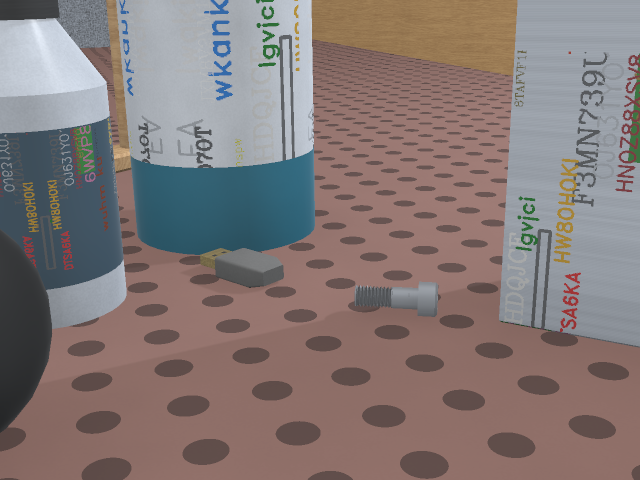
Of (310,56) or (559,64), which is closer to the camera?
(559,64)

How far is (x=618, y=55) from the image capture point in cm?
23.9

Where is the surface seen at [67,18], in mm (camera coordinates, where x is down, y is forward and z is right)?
(-1106, 3975, -1261)

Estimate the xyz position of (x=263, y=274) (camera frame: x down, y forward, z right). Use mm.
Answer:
(14, 313, -22)

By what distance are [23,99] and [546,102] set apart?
168mm

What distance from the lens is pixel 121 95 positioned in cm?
52.1

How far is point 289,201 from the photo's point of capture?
36.4 centimetres

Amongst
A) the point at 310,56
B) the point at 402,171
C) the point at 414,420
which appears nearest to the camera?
the point at 414,420

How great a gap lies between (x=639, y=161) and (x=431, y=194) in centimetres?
21.1

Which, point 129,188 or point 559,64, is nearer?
point 559,64

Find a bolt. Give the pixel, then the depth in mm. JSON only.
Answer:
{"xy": [400, 297], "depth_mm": 285}

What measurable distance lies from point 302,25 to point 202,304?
134 millimetres

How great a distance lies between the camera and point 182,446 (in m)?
0.209

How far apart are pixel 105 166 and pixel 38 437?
0.349 ft

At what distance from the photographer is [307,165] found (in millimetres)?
373

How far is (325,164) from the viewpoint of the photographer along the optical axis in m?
0.531

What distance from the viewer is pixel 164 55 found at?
33.3 centimetres

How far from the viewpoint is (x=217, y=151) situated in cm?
34.2
